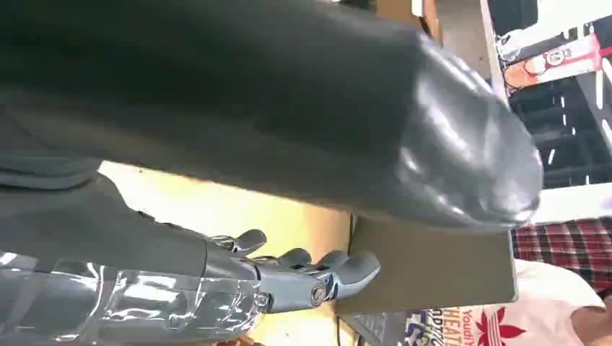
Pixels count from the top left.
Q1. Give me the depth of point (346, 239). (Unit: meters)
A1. 0.548 m

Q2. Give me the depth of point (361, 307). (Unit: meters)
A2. 0.409 m

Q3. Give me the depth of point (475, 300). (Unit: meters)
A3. 0.290 m

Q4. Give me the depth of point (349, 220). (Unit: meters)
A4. 0.568 m

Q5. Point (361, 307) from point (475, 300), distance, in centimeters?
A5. 15.7 cm

